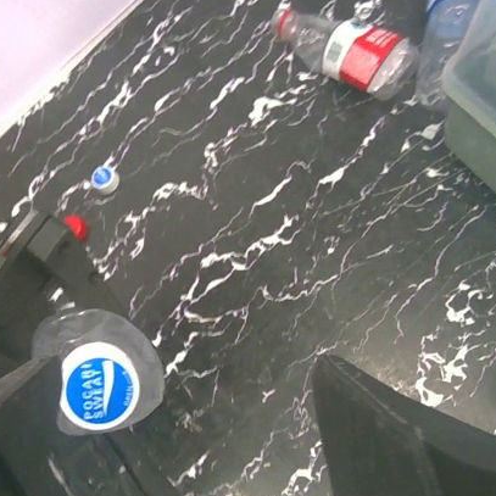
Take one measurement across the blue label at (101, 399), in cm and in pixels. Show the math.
True span ≈ 2.3 cm
Edges: (101, 358), (101, 423)
Span in the image = 423 - 358 = 65 px
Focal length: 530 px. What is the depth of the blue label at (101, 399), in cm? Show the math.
Distance = focal length * true span / span in the image = 530 * 2.3 / 65 = 18.8 cm
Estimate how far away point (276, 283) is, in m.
0.56
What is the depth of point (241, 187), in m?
0.60
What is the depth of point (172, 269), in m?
0.60
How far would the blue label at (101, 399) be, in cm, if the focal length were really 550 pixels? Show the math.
Distance = focal length * true span / span in the image = 550 * 2.3 / 65 = 19.5 cm
